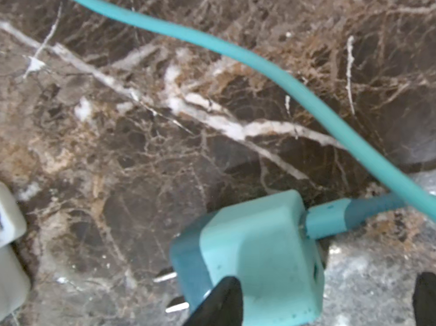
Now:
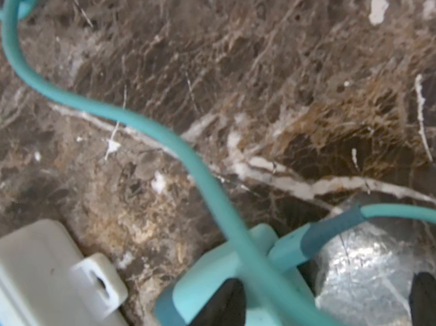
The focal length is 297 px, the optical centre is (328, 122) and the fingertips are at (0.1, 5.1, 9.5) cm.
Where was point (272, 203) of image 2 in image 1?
[203, 141]
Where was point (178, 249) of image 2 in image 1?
[95, 182]
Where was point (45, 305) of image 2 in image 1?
out of view
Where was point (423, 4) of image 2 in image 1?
out of view
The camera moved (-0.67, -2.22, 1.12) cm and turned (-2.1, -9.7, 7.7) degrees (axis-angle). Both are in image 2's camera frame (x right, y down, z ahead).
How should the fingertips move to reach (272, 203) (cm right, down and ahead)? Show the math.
Match in image 1: (203, 141)
Lens distortion: small
With the camera's turn undone = (203, 141) rotated by (2.1, 9.7, -7.7) degrees = (262, 142)
Disparity in y = 142 - 203 = -61 px
Pixels from centre = 142 - 122 = 20 px
Depth = (focal length × move down - pixels from centre × move ahead) / disparity = (297 × (-2.22) - 20 × 1.12) / (-61) = (-659.34 - 22.4) / (-61) = -681.74 / (-61) = 11.2 cm
Right of the camera ≈ -2.1 cm
Down from the camera ≈ 2.9 cm
From the fingertips = (right, down, depth) - fingertips = (-2.1, 2.9, 11.2) - (0.1, 5.1, 9.5) = (-2.2, -2.2, 1.7) cm
Between the fingers? no
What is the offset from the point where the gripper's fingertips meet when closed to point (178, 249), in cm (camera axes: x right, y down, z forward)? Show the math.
Match in image 1: (95, 182)
Lens distortion: small, but non-square pixels can throw off triangulation
Depth ≈ 13.4 cm
Right of the camera ≈ -6.8 cm
Down from the camera ≈ 5.4 cm
From the fingertips = (right, down, depth) - fingertips = (-6.8, 5.4, 13.4) - (0.1, 5.1, 9.5) = (-6.9, 0.3, 3.9) cm
Between the fingers? no
